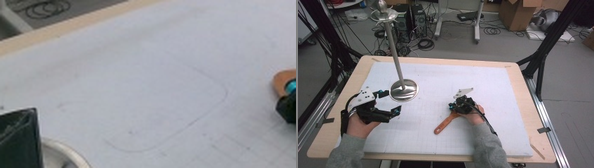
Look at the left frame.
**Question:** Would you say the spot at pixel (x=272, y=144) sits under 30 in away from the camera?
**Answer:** yes

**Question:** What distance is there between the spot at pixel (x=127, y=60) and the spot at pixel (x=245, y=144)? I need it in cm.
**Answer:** about 17.9 cm

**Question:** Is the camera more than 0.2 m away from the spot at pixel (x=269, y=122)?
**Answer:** yes

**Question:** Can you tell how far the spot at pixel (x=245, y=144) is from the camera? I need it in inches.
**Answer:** about 12.3 in

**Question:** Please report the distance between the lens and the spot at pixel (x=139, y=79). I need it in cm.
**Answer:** about 40.0 cm

